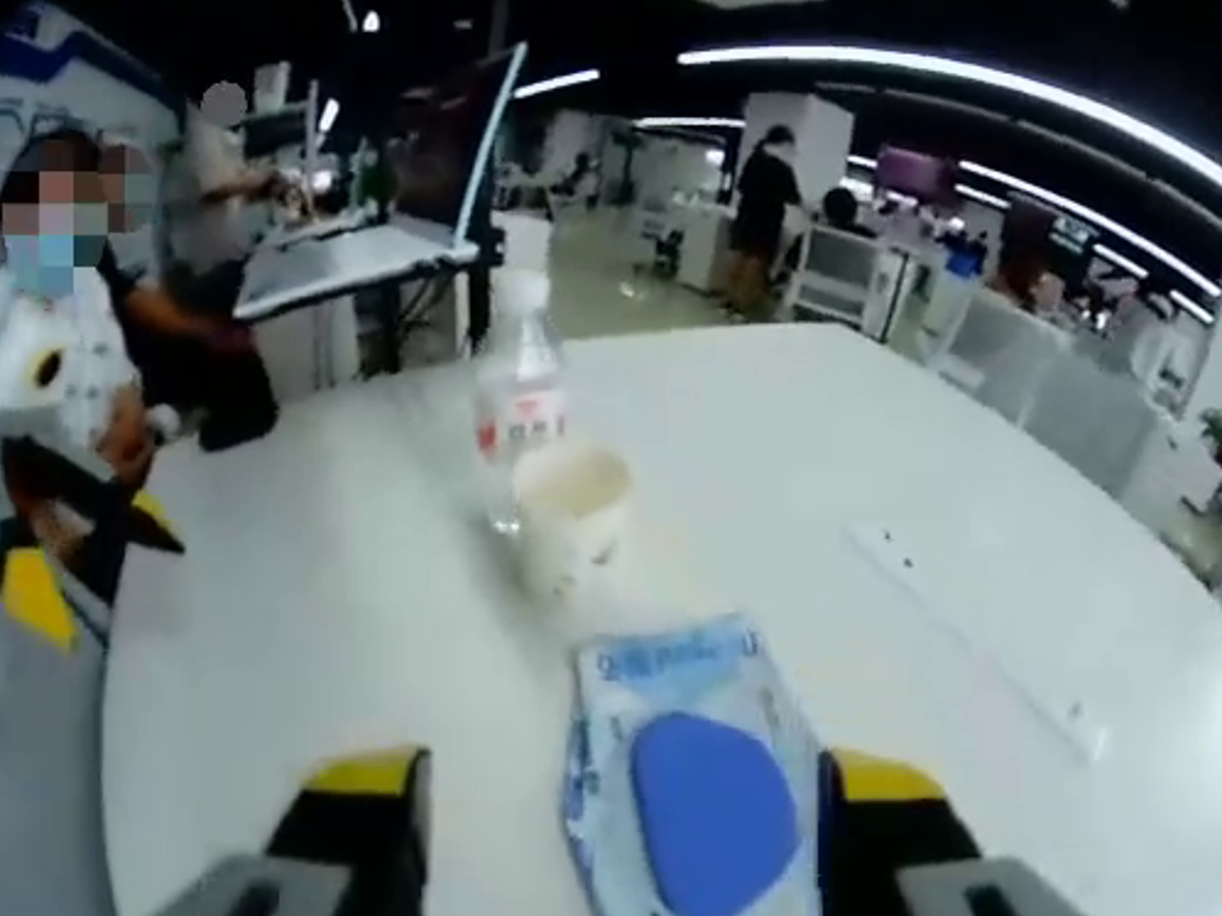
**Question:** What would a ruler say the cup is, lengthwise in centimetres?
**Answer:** ~9.3 cm

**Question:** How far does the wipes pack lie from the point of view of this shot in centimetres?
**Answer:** ~23.5 cm

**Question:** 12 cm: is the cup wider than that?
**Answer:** no

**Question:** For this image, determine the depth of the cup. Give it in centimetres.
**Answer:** ~28.4 cm

